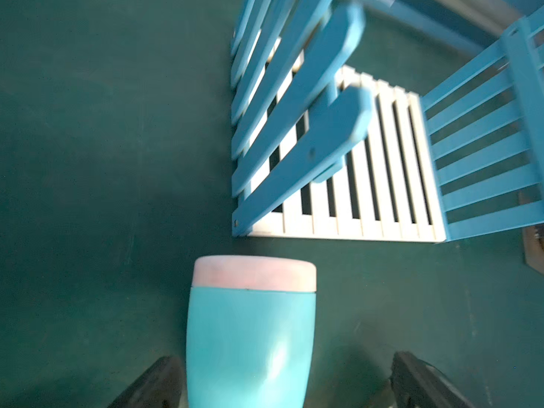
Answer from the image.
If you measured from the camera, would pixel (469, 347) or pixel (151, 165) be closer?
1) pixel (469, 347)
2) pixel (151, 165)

2)

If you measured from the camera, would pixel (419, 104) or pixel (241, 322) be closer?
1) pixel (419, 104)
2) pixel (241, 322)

2)

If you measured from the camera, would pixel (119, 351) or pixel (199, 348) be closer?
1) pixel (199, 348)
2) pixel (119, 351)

1)

